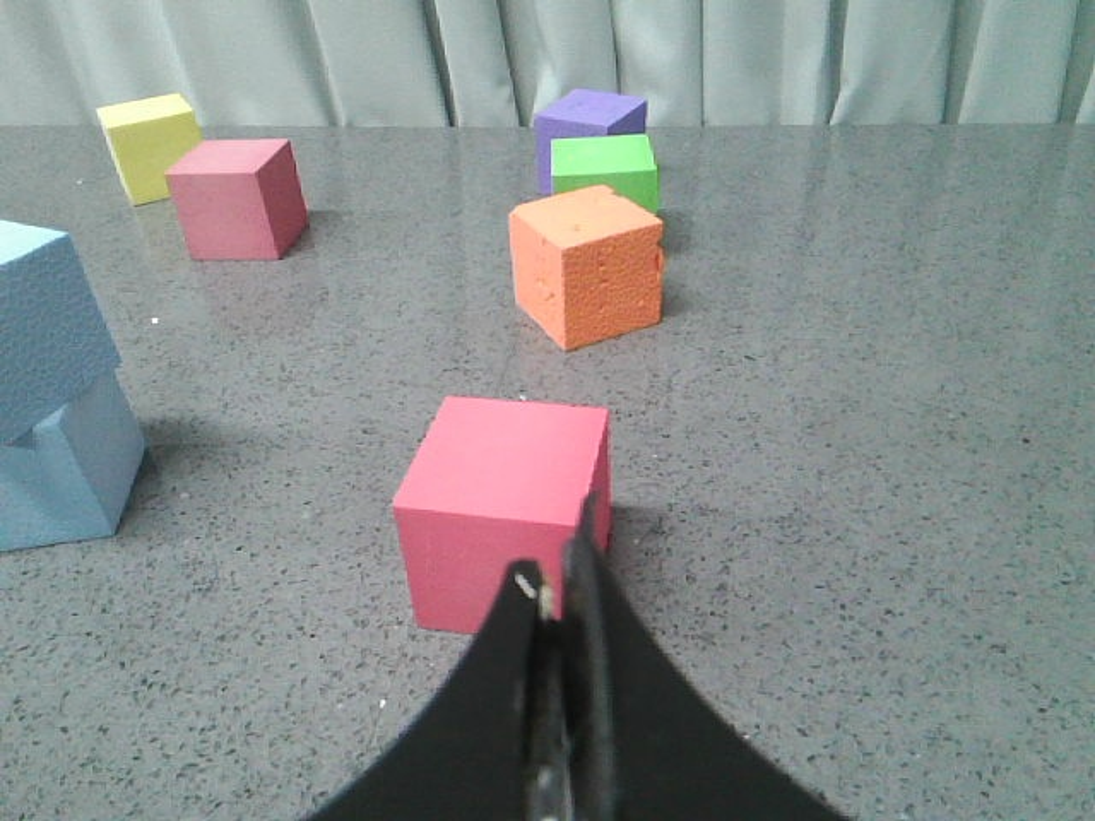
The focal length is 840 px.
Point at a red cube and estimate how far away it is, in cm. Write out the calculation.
Position in the image: (236, 195)
Endpoints: (176, 202), (302, 198)
Apparent span = sqrt((302 - 176)^2 + (202 - 198)^2) = 126 px
Physical span ≈ 8.0 cm
Distance from the camera = focal length * physical span / apparent span = 840 * 8.0 / 126 = 53.3 cm
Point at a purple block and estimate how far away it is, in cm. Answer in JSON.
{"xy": [587, 112], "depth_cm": 58.3}
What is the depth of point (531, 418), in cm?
30.2
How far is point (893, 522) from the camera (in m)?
0.332
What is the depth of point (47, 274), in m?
0.309
